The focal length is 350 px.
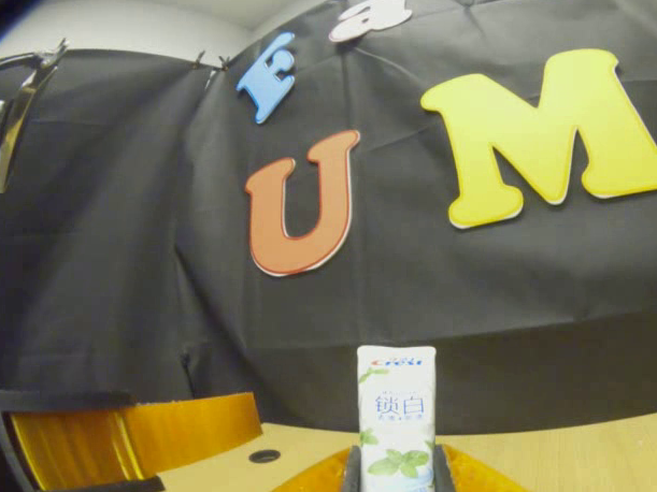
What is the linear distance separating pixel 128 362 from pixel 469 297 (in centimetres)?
90.6

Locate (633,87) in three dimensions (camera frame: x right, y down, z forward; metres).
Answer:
(0.429, -0.313, 0.316)

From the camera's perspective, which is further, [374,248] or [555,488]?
[374,248]

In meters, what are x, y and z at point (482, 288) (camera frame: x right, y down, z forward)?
(0.216, 0.065, 0.450)

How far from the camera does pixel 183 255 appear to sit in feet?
3.251

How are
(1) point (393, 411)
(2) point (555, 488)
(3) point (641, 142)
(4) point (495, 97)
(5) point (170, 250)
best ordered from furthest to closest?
(5) point (170, 250) > (4) point (495, 97) > (3) point (641, 142) > (2) point (555, 488) > (1) point (393, 411)

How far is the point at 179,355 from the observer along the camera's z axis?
0.937m

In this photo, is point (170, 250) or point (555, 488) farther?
point (170, 250)

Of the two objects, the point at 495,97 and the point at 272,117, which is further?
the point at 272,117

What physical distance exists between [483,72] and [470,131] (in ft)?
0.501

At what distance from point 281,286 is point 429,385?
0.622 m

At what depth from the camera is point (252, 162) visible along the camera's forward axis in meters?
0.914

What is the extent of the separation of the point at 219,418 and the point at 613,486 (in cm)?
35.8

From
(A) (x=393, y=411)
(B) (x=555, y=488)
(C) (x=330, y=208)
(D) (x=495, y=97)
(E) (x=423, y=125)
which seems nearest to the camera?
(A) (x=393, y=411)

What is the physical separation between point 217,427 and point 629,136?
22.55 inches

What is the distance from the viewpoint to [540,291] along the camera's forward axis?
0.394m

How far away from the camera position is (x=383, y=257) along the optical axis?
0.575 meters

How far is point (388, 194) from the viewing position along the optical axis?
0.601 m

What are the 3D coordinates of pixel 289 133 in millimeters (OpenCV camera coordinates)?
(-109, -323, 835)

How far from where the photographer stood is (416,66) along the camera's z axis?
0.615 metres

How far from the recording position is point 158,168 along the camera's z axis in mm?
1060

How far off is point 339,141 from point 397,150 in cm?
15.7

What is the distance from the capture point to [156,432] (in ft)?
0.306
